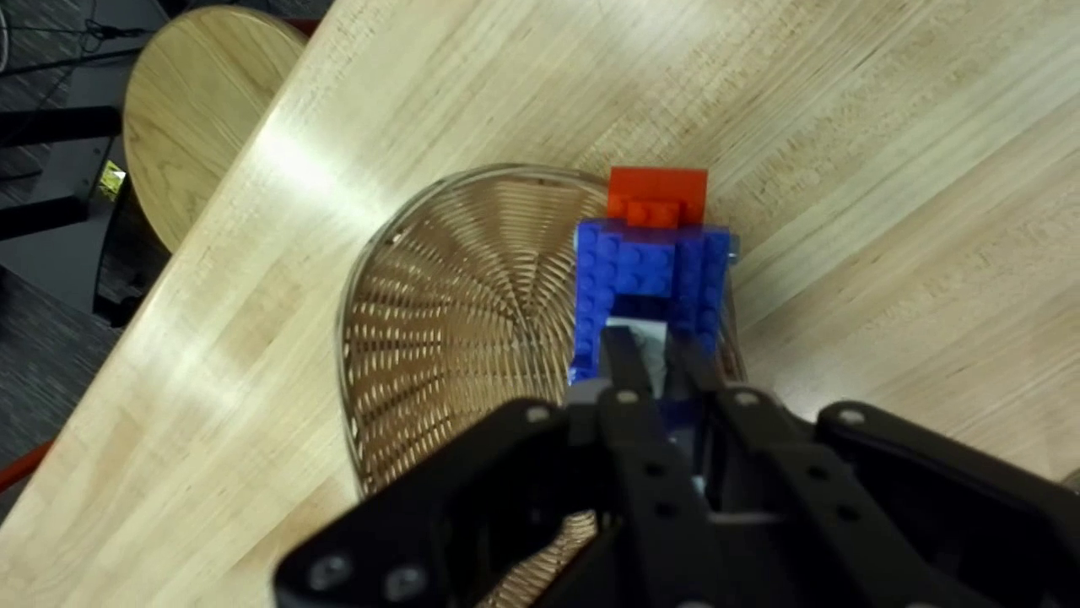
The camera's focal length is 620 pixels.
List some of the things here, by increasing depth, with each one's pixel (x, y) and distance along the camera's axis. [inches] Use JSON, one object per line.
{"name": "wicker basket", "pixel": [461, 307], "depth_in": 10.5}
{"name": "round wooden stool", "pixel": [205, 82], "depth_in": 27.1}

